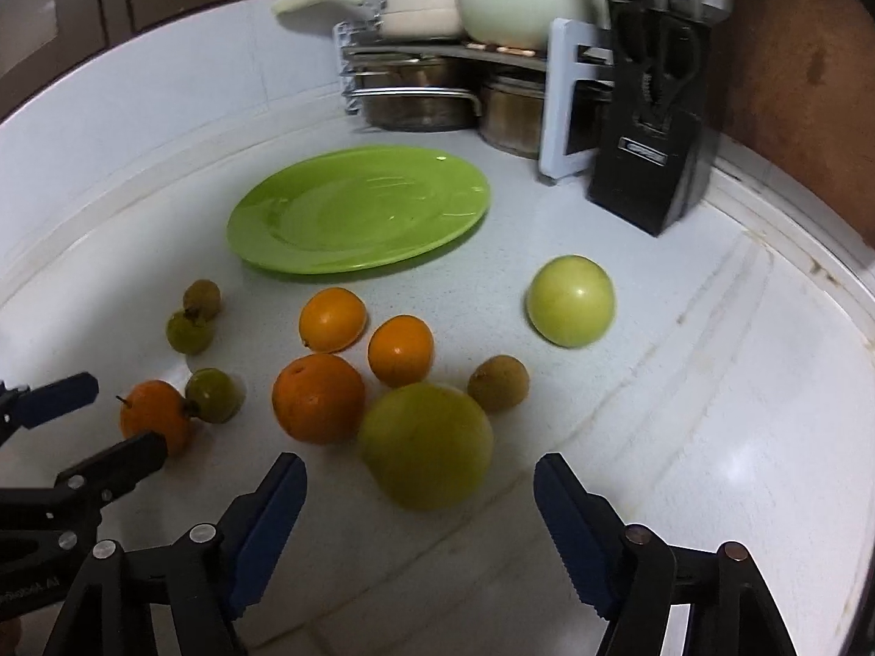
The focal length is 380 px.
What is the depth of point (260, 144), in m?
0.48
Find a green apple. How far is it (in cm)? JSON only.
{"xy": [572, 294], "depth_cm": 17.4}
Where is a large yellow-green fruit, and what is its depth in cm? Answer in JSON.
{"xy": [426, 436], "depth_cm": 12.1}
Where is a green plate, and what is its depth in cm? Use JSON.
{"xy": [355, 208], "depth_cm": 29.9}
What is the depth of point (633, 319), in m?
0.21
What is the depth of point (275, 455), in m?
0.17
